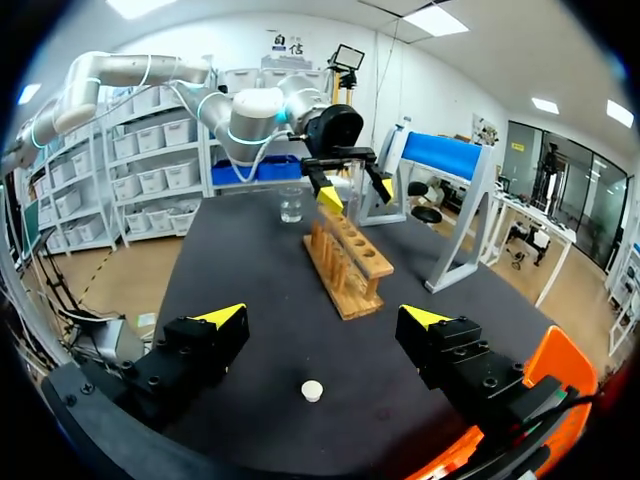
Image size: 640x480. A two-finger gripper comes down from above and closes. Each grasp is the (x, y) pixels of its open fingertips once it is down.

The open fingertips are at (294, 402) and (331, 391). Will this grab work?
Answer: Yes

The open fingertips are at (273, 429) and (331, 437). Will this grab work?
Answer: No

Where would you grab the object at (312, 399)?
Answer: [[293, 394], [330, 393]]

